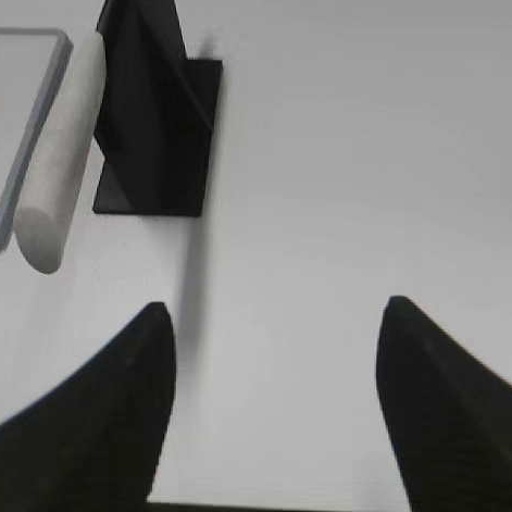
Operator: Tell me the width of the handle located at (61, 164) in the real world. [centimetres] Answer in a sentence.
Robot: For the handle located at (61, 164), the width is 2 cm.
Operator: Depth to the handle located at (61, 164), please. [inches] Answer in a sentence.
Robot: The handle located at (61, 164) has a depth from the camera of 9 in.
